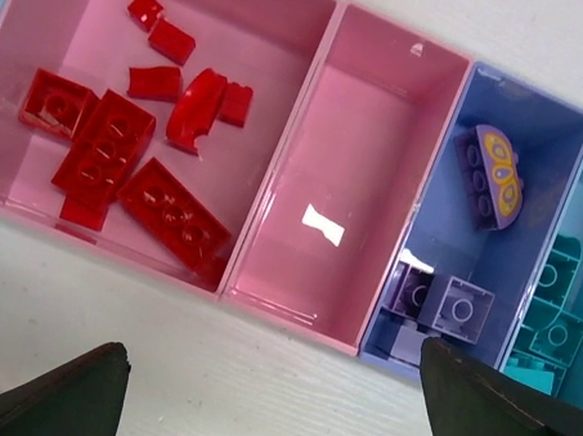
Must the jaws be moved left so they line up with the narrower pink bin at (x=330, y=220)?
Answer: nope
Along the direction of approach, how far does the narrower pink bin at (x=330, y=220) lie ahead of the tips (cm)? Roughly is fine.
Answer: approx. 16 centimeters
